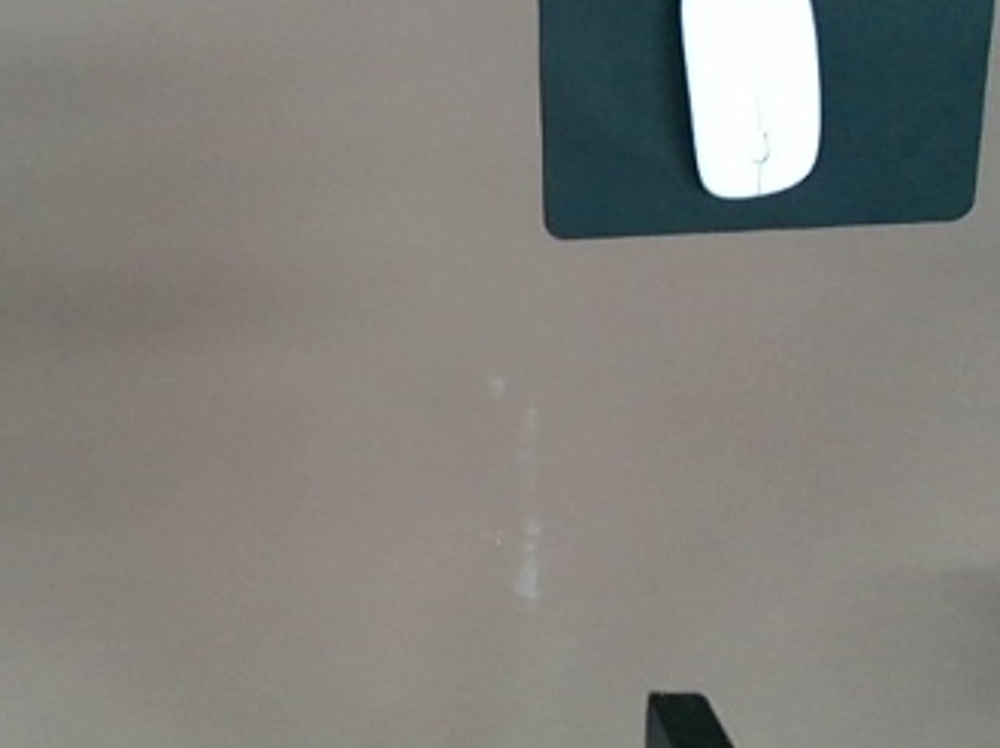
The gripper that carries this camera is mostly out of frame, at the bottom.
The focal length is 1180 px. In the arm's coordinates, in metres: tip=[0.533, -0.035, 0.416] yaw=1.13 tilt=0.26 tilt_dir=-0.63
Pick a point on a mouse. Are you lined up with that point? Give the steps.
Mouse: pixel (743, 1)
Where the gripper would land: (399, 108)
Gap right in the image ≈ 0.155 m
Gap up in the image ≈ 0.050 m
Image right, in the arm's axes = (cos(yaw), sin(yaw)) = (cos(1.13), sin(1.13)) = (0.427, 0.904)
Image up, in the arm's axes = (-sin(yaw), cos(yaw)) = (-0.904, 0.427)
Move = gap right × image right + gap up × image up = 0.155 × (0.427, 0.904) + 0.050 × (-0.904, 0.427) = (0.021, 0.161) m
Target = tip + move = (0.533, -0.035) + (0.021, 0.161) = (0.554, 0.126) m
Length of the move = √(0.021² + 0.161²) = 0.162 m
Lined up (within 0.02 m)? 0.162 ≥ 0.02, so no
